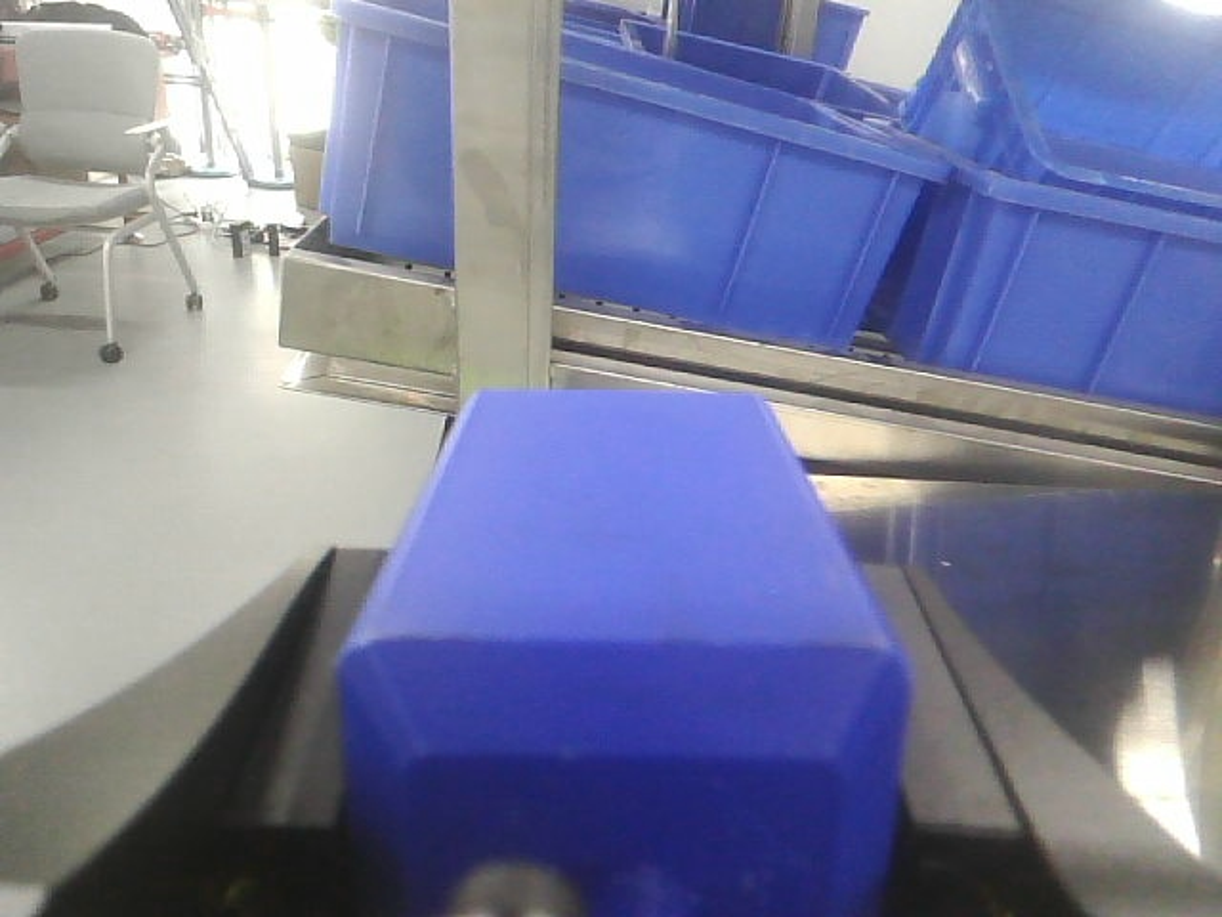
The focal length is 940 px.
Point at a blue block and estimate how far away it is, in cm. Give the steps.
Position in the image: (621, 633)
Opposite edges: (340, 653), (902, 653)
Size in pixels = 902 − 340 = 562 px
Real size ≈ 4.2 cm
Distance = focal length × real size ÷ size in pixels = 940 × 4.2 ÷ 562 = 7.0 cm
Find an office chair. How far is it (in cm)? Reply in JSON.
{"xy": [77, 115], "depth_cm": 268.6}
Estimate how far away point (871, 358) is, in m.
0.72
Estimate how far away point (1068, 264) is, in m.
0.70
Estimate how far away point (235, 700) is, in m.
0.08
